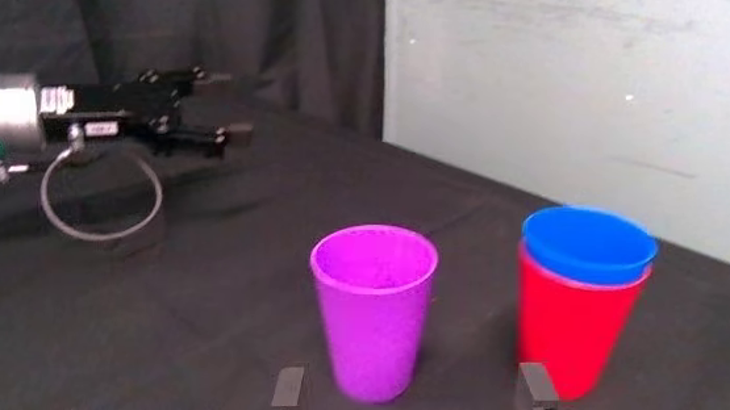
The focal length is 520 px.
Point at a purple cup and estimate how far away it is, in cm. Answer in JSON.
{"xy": [374, 306], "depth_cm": 24.1}
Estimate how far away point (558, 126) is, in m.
0.79
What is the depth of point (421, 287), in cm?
24.7
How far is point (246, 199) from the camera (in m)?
0.51
